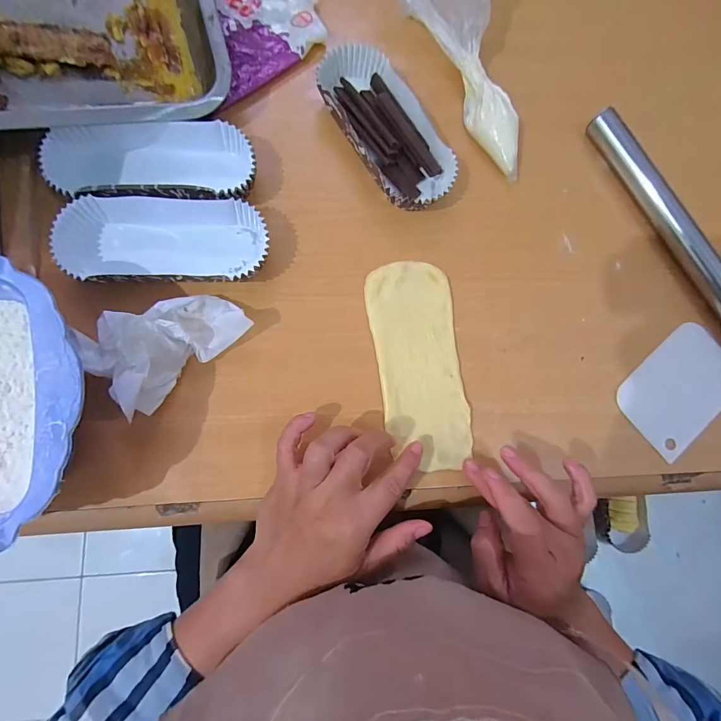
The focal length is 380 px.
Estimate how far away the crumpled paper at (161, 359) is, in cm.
27.2
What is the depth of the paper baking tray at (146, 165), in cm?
29.6
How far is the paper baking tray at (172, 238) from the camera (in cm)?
28.9
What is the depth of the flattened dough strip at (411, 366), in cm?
30.4
